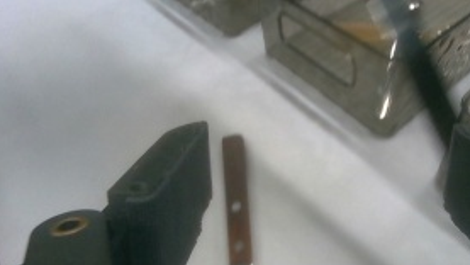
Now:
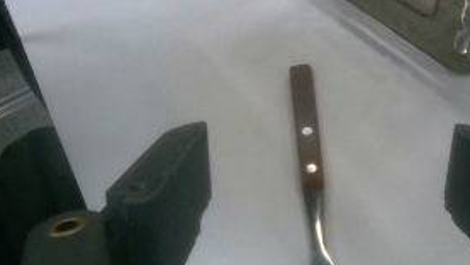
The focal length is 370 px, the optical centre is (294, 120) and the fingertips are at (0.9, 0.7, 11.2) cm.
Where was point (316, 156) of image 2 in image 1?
[244, 235]
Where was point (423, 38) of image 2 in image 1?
[348, 102]
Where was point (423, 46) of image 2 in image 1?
[349, 109]
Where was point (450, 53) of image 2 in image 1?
[372, 118]
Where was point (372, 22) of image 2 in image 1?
[303, 85]
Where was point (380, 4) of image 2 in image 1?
[308, 69]
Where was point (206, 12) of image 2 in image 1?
[143, 78]
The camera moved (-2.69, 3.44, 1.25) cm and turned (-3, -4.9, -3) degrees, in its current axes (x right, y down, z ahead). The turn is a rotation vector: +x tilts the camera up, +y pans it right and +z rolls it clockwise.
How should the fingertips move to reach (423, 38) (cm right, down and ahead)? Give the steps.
Same point in image 1: (348, 102)
Lens distortion: small
With the camera's turn undone = (348, 102) rotated by (3, 4.9, 3) degrees = (382, 86)
Disparity in y = 86 - 38 = 48 px
Pixels from centre = 86 - 120 = -34 px
Depth = (focal length × move down - pixels from centre × move ahead) / disparity = (370 × 3.44 - (-34) × 1.25) / 48 = (1272.8 - (-42.5)) / 48 = 1315.3 / 48 = 27.4 cm
Right of the camera = (x - centre x) × depth / focal length = (423 - 294) × 27.4 / 370 = 9.6 cm
Down from the camera = (y - centre y) × depth / focal length = (38 - 120) × 27.4 / 370 = -6.1 cm
From the fingertips = (right, down, depth) - fingertips = (9.6, -6.1, 27.4) - (0.9, 0.7, 11.2) = (8.7, -6.8, 16.2) cm
Would closing now pinch that exact spot? no
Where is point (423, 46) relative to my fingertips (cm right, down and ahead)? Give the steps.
Same point in image 1: (349, 109)
Lens distortion: small
With the camera's turn undone = (349, 109) rotated by (3, 4.9, 3) degrees = (383, 93)
Disparity in y = 93 - 46 = 47 px
Pixels from centre = 93 - 120 = -27 px
Depth = (focal length × move down - pixels from centre × move ahead) / disparity = (370 × 3.44 - (-27) × 1.25) / 47 = (1272.8 - (-33.75)) / 47 = 1306.55 / 47 = 27.8 cm
Right of the camera = (x - centre x) × depth / focal length = (423 - 294) × 27.8 / 370 = 9.7 cm
Down from the camera = (y - centre y) × depth / focal length = (46 - 120) × 27.8 / 370 = -5.6 cm
From the fingertips = (right, down, depth) - fingertips = (9.7, -5.6, 27.8) - (0.9, 0.7, 11.2) = (8.8, -6.3, 16.6) cm
Would closing now pinch that exact spot? no
